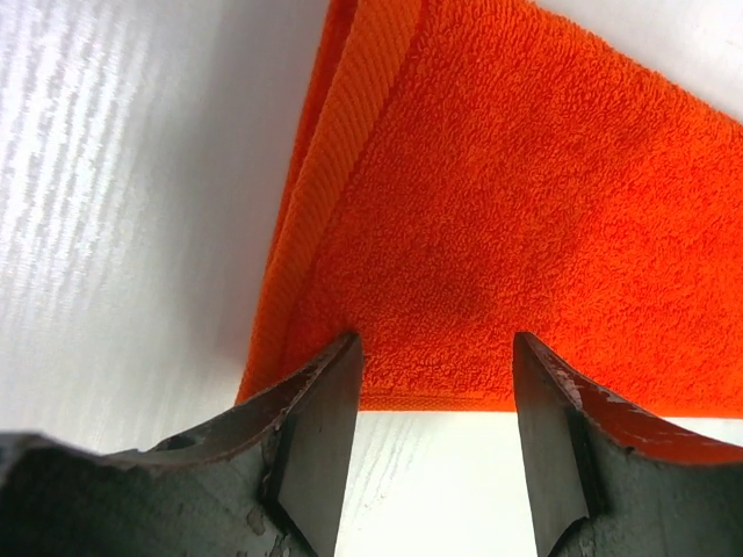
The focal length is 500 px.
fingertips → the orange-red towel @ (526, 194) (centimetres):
5.3
